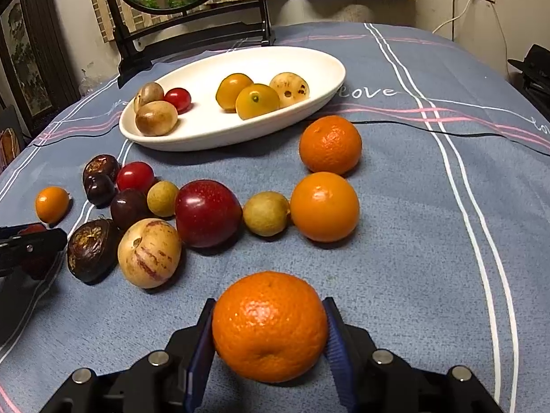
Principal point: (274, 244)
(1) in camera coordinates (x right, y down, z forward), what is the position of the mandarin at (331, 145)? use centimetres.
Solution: [3.8, -5.8, 16.6]
